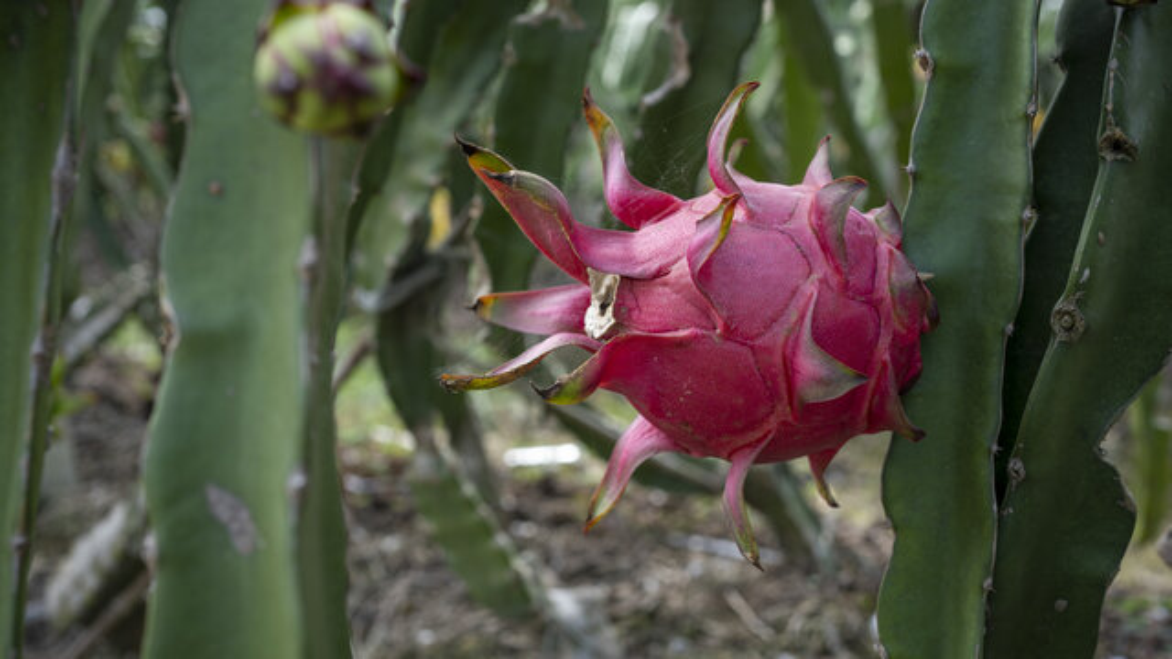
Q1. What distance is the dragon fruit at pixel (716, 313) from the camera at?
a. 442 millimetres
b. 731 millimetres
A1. a.

